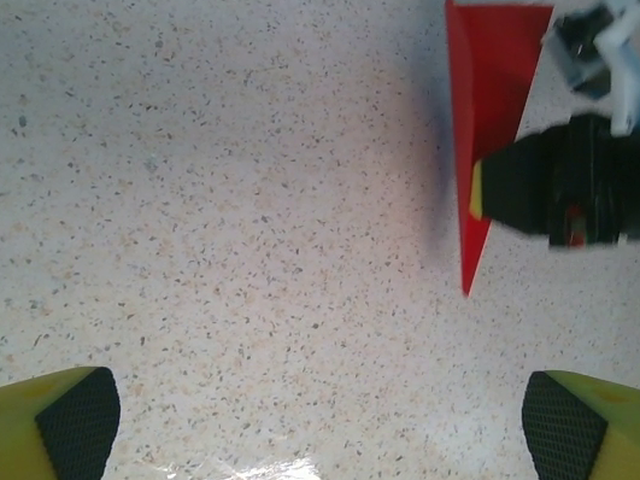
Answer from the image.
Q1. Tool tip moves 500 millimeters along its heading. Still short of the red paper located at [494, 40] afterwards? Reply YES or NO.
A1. NO

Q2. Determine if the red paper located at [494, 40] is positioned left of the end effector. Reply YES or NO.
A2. NO

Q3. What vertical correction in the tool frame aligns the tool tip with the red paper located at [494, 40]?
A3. up: 37 millimeters

